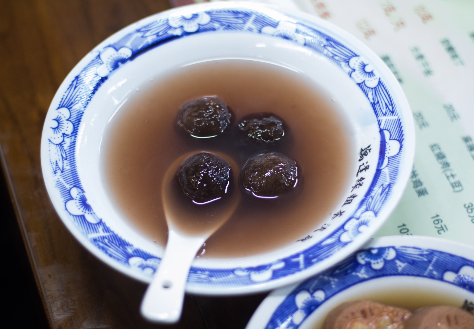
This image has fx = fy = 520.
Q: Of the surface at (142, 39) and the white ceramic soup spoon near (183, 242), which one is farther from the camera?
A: the surface at (142, 39)
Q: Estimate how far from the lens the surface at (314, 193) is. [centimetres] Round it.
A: roughly 31 centimetres
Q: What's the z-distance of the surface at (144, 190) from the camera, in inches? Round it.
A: roughly 12 inches
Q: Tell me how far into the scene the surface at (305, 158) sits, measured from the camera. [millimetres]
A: roughly 323 millimetres
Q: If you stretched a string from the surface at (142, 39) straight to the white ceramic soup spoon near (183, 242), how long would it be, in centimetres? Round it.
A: roughly 13 centimetres
